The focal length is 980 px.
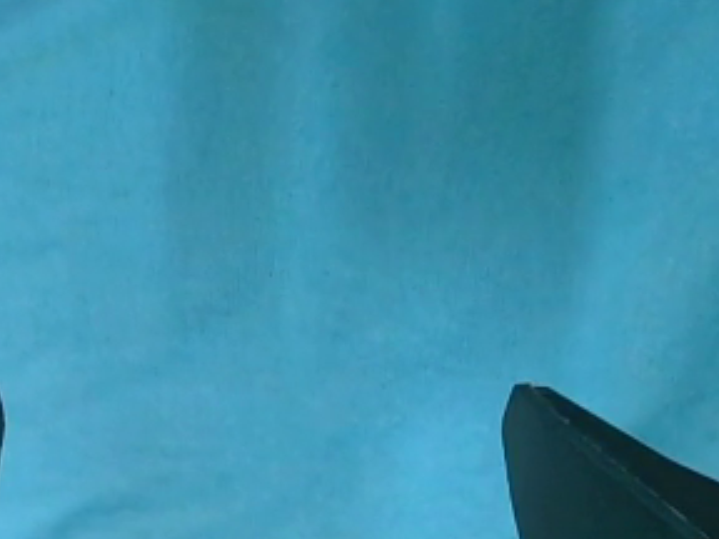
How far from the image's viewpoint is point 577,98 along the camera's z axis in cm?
19.0

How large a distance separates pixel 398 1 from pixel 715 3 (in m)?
0.057

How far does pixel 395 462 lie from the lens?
0.741 feet

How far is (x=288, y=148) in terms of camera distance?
0.203 metres

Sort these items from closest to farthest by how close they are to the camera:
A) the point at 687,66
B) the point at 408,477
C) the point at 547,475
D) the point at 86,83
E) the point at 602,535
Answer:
the point at 602,535
the point at 547,475
the point at 687,66
the point at 86,83
the point at 408,477

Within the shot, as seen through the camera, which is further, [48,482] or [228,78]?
[48,482]

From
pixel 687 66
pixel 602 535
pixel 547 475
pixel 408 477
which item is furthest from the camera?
pixel 408 477

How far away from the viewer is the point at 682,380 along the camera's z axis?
206 mm

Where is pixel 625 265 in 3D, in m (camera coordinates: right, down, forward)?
(0.052, -0.001, 0.201)

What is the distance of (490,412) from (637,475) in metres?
0.111

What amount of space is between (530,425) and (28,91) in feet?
0.435

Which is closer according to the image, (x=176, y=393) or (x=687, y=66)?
(x=687, y=66)

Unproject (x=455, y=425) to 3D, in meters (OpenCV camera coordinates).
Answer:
(0.021, 0.035, 0.220)

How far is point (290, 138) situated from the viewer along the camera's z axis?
0.664 feet

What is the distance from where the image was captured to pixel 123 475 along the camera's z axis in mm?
241

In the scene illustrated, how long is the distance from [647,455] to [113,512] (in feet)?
0.550

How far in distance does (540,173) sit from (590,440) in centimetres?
8.8

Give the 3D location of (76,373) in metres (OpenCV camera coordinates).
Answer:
(-0.069, 0.025, 0.232)

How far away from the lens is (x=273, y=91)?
19.9 cm

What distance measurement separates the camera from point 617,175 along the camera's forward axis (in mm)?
194

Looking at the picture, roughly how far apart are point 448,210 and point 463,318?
0.024 meters

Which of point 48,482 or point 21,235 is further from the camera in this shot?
point 48,482

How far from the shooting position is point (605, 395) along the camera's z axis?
21.1cm
